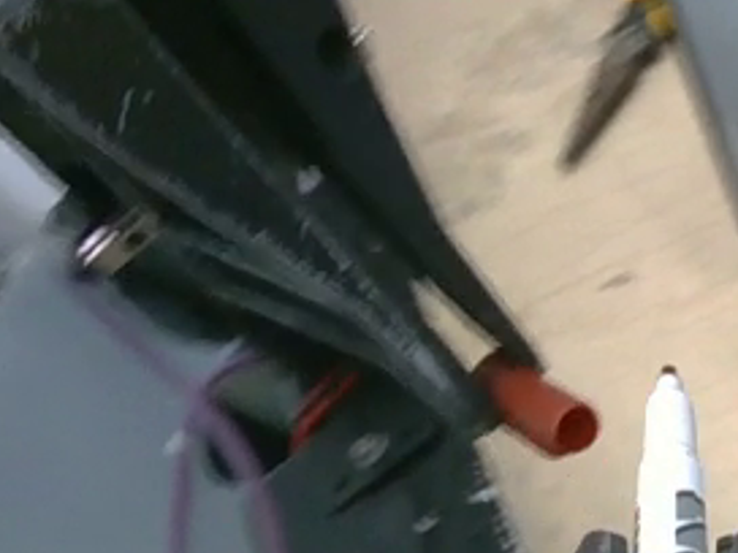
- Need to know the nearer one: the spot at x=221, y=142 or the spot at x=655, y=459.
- Pretty sure it's the spot at x=655, y=459.
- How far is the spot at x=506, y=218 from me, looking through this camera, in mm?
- That's 584 millimeters.
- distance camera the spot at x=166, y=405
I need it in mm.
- Around 691 millimeters.
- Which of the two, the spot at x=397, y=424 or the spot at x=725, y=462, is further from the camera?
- It's the spot at x=397, y=424.
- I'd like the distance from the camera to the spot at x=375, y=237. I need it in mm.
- It's roughly 246 millimeters from the lens.
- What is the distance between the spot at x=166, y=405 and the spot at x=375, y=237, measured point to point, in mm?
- 465 millimeters or so.
